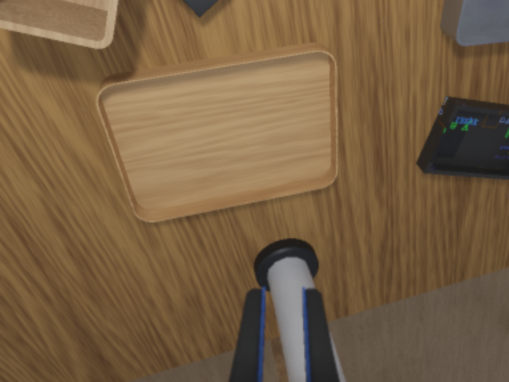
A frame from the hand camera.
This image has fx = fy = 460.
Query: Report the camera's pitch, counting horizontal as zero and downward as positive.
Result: approx. 51°
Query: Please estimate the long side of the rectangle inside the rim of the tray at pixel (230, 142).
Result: approx. 23.7 centimeters
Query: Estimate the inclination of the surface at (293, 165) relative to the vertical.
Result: approx. 90°
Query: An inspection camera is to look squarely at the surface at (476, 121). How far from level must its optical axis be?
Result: approx. 90°
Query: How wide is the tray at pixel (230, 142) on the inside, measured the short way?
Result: approx. 17.2 centimeters
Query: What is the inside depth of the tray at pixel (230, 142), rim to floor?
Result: approx. 2.1 centimeters
